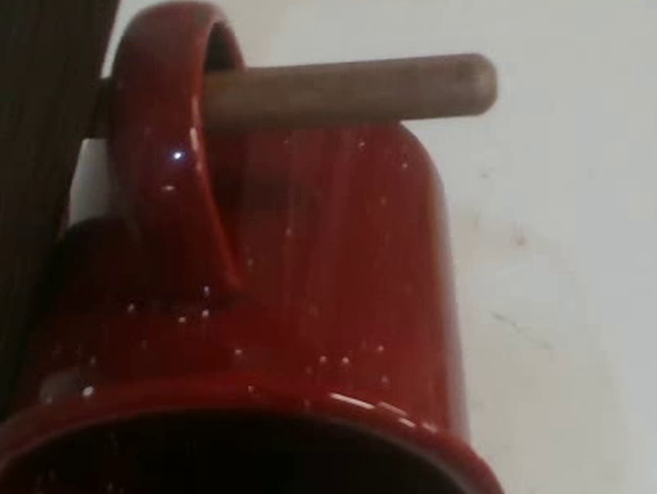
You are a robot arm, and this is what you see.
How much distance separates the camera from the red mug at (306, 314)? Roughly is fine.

167mm.

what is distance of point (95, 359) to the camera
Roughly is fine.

163mm.

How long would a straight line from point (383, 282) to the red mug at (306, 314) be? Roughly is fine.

19mm.

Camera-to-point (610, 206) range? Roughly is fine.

412mm.

